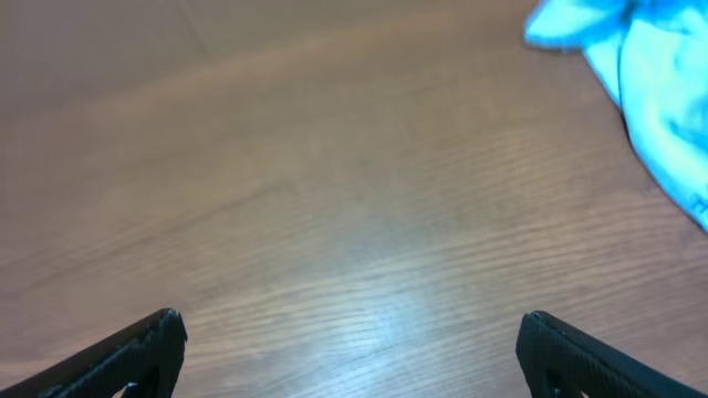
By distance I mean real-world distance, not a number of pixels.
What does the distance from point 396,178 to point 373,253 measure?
8.7 centimetres

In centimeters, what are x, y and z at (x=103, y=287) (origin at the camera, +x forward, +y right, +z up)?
(35.6, -24.8, -9.1)

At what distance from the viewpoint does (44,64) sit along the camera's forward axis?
19.06 inches

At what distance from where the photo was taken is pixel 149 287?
349mm

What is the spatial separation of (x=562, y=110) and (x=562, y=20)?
0.419 ft

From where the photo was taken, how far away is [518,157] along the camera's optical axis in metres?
0.369

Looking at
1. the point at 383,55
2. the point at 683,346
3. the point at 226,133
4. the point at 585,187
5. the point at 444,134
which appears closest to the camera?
the point at 683,346

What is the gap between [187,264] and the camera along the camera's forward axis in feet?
1.171

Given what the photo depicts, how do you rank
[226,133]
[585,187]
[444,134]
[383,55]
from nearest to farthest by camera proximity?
1. [585,187]
2. [444,134]
3. [226,133]
4. [383,55]

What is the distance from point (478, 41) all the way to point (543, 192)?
0.790 feet

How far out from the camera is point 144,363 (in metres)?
0.077

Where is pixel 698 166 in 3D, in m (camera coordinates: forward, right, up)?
(0.321, 0.313, 0.028)

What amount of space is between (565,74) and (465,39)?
0.442 feet

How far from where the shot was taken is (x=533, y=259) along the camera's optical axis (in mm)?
312

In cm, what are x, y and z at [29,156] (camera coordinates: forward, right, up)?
(47.7, -43.2, 5.5)

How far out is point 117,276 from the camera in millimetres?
360

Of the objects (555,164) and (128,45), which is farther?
(128,45)

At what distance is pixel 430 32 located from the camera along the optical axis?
19.57 inches

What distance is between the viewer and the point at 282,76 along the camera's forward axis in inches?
19.32

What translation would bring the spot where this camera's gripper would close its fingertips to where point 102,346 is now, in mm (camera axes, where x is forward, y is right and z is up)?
(-25, -48, 6)

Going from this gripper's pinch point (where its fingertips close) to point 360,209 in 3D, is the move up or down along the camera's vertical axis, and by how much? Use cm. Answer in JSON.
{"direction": "up", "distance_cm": 2.3}

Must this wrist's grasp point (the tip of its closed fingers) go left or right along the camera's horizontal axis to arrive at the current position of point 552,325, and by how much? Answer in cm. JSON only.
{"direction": "right", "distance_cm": 4.6}

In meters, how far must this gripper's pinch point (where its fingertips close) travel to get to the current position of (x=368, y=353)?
0.217

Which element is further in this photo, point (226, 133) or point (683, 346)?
point (226, 133)

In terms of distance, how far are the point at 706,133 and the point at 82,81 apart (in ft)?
2.470

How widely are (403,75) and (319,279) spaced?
28.1 cm

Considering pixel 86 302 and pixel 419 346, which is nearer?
pixel 419 346
